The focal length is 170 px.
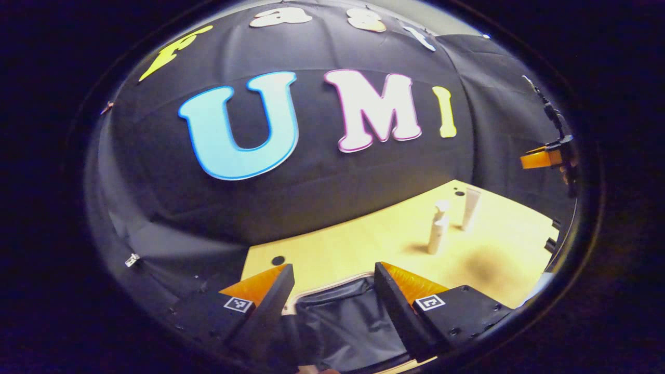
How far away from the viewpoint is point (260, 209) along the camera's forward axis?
18.81 inches

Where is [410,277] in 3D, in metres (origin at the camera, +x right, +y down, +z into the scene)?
(0.053, 0.071, 0.097)

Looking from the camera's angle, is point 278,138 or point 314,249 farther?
point 314,249

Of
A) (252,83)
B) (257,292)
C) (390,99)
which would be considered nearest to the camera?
(257,292)

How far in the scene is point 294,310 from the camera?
10.14 inches

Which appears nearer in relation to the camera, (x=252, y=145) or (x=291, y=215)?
(x=252, y=145)

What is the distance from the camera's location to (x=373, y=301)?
0.297 meters

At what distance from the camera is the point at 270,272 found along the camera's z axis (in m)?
0.111

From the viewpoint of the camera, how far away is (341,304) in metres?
0.304

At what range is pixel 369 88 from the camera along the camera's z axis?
425 mm

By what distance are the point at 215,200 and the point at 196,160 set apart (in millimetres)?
154

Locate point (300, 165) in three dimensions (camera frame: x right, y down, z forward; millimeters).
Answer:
(-100, -80, 462)

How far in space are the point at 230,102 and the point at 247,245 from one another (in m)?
0.531

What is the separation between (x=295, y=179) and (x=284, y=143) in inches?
4.80

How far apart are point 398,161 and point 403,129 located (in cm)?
13.4

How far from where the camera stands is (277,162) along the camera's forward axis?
429 mm

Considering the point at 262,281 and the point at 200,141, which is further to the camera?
the point at 200,141

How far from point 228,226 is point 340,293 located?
417 mm

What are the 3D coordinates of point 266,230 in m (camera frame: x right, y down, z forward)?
(-0.233, 0.153, 0.519)

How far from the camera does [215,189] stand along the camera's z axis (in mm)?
406

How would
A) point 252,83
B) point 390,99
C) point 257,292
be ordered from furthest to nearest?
point 390,99
point 252,83
point 257,292

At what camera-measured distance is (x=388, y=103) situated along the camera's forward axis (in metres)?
0.464

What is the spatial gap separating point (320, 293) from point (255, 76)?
63.4 cm
